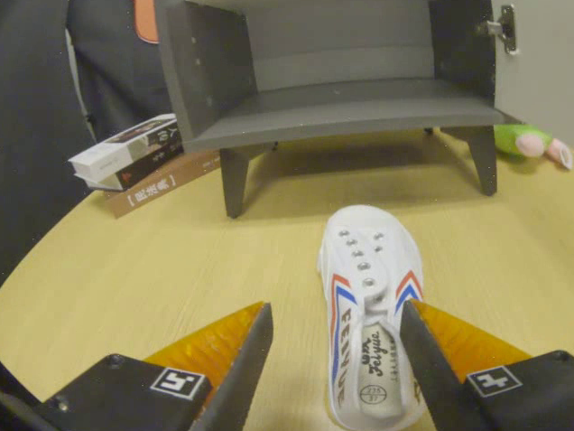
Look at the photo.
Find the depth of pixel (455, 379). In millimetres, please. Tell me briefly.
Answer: From where the picture was taken, pixel (455, 379) is about 73 millimetres away.
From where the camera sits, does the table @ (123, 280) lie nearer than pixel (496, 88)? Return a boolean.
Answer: False
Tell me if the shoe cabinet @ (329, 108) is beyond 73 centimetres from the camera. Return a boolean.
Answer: False
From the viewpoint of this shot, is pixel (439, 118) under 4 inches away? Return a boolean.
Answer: False
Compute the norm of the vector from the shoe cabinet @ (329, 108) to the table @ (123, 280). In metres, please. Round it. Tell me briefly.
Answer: The estimated distance from the table @ (123, 280) to the shoe cabinet @ (329, 108) is 0.37 metres.
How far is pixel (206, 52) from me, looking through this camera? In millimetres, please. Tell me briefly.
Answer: Pixel (206, 52) is at a depth of 311 millimetres.
